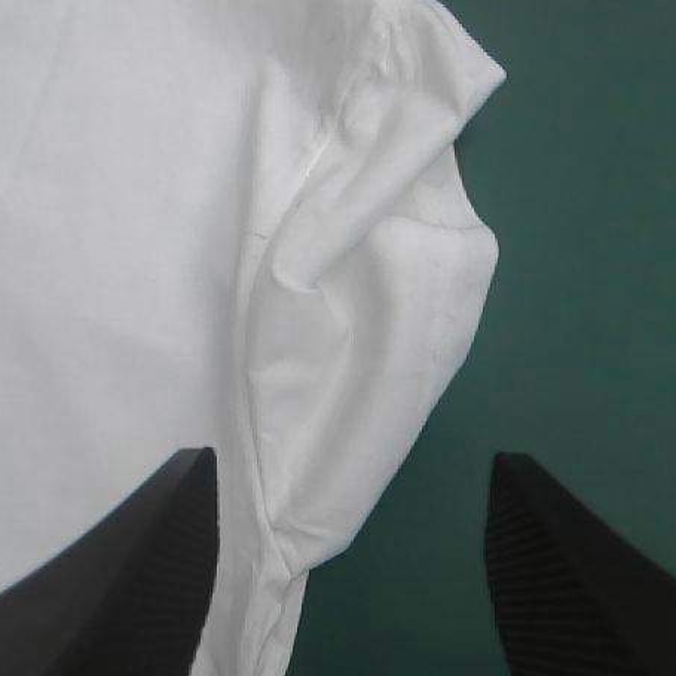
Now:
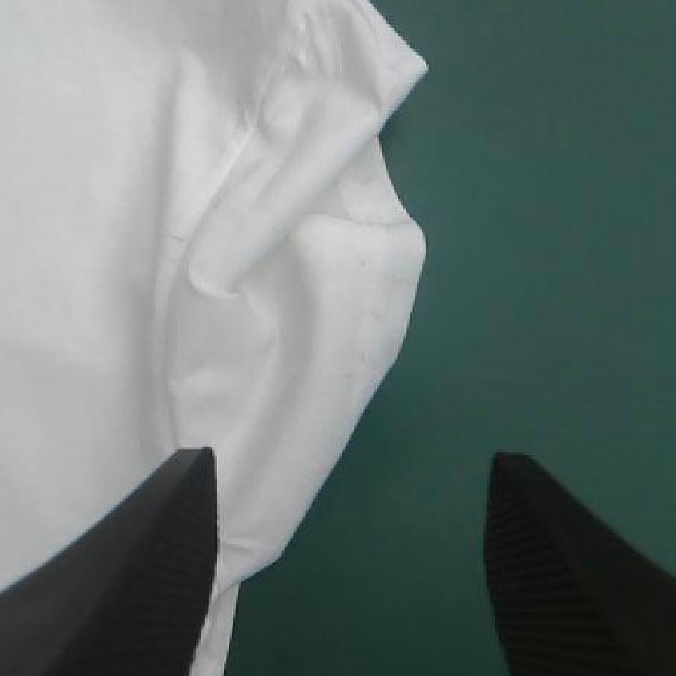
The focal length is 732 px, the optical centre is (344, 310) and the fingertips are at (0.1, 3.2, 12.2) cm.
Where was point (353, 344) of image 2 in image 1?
[426, 343]
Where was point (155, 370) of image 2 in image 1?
[236, 361]
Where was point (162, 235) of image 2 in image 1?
[246, 232]
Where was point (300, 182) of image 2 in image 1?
[378, 184]
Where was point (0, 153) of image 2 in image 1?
[96, 150]
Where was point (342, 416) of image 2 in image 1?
[412, 413]
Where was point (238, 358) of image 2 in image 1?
[314, 353]
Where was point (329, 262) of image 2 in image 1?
[404, 263]
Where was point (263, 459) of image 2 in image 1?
[336, 451]
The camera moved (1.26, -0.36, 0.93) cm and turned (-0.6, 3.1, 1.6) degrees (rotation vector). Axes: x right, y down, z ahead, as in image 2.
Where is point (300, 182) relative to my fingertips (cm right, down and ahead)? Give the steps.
Match in image 1: (378, 184)
Lens distortion: small
Corrected for the turn = (378, 184) rotated by (0.6, -3.1, -1.6) degrees = (335, 176)
Parallax in x = 335 - 300 = 35 px
Pixels from centre = 335 - 344 = -9 px
Depth = (focal length · move right - pixels from centre · move ahead) / parallax = (732 · 1.26 - (-9) · 0.93) / 35 = (922.32 - (-8.37)) / 35 = 930.69 / 35 = 26.6 cm
Right of the camera = (x - centre x) · depth / focal length = (300 - 344) · 26.6 / 732 = -1.6 cm
Down from the camera = (y - centre y) · depth / focal length = (182 - 310) · 26.6 / 732 = -4.7 cm
From the fingertips = (right, down, depth) - fingertips = (-1.6, -4.7, 26.6) - (0.1, 3.2, 12.2) = (-1.7, -7.9, 14.4) cm
Would closing now pinch that exact spot? no
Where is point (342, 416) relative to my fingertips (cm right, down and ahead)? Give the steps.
Match in image 1: (412, 413)
Lens distortion: small
Corrected for the turn = (412, 413) rotated by (0.6, -3.1, -1.6) degrees = (375, 403)
Parallax in x = 375 - 342 = 33 px
Pixels from centre = 375 - 344 = 31 px
Depth = (focal length · move right - pixels from centre · move ahead) / parallax = (732 · 1.26 - 31 · 0.93) / 33 = (922.32 - 28.83) / 33 = 893.49 / 33 = 27.1 cm
Right of the camera = (x - centre x) · depth / focal length = (342 - 344) · 27.1 / 732 = -0.1 cm
Down from the camera = (y - centre y) · depth / focal length = (416 - 310) · 27.1 / 732 = 3.9 cm
From the fingertips = (right, down, depth) - fingertips = (-0.1, 3.9, 27.1) - (0.1, 3.2, 12.2) = (-0.2, 0.7, 14.9) cm
Would closing now pinch that exact spot? no
